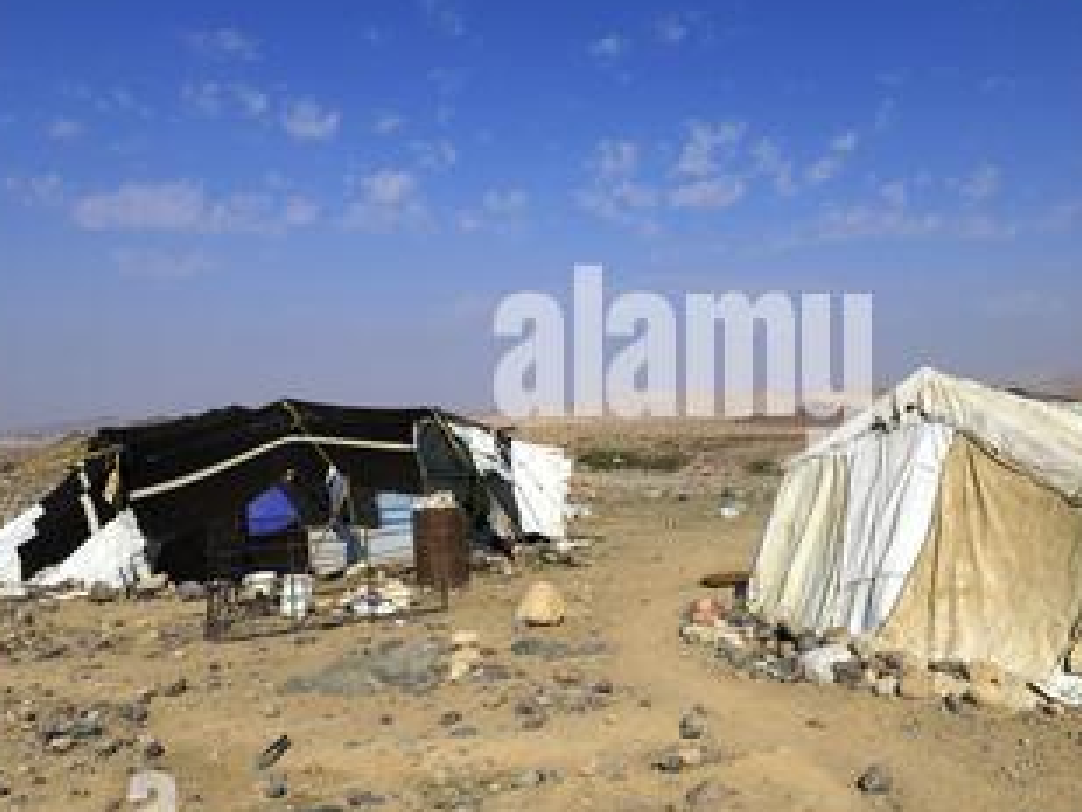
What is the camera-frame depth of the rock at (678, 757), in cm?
813.7
